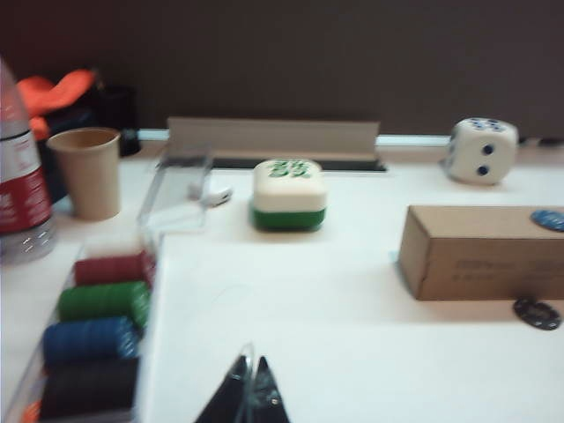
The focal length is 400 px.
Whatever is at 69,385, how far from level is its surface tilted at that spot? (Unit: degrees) 12 deg
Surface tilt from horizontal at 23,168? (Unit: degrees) 88 deg
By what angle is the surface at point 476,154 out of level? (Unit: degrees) 87 deg
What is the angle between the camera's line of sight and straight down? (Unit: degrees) 62 deg
